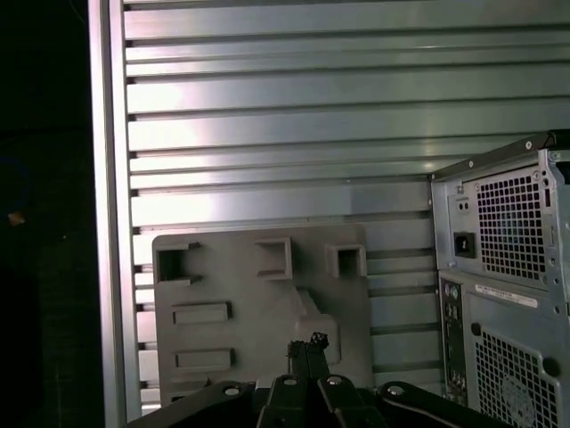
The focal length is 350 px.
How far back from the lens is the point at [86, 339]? 114.7 centimeters
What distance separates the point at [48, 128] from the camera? 118.4 centimeters
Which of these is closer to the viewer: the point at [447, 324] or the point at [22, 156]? the point at [447, 324]
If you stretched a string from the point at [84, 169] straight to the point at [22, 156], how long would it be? 21.5 centimeters
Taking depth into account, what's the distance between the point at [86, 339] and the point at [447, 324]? 117.1 centimeters
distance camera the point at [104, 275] 36.4 centimeters
